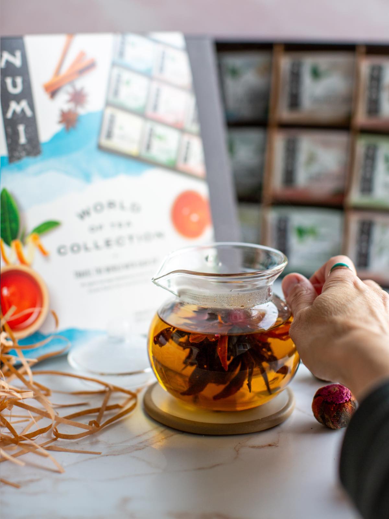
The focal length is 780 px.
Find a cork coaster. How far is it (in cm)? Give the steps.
Pixel: (216, 418)
Opposite edges: (145, 410), (288, 416)
Size in pixels = √((288 − 145)² + (416 − 410)²) = 143 px
Real size ≈ 9.3 cm
Distance from the camera = focal length × real size ÷ size in pixels = 780 × 9.3 ÷ 143 = 50.7 cm
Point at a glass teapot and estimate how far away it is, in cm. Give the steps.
Pixel: (223, 326)
Opposite edges: (218, 244), (226, 410)
Size in pixels = √((226 − 218)² + (410 − 244)²) = 166 px
Real size ≈ 10.5 cm
Distance from the camera = focal length × real size ÷ size in pixels = 780 × 10.5 ÷ 166 = 49.3 cm
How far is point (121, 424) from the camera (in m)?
0.508
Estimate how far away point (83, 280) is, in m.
0.612
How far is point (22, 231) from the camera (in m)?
0.584
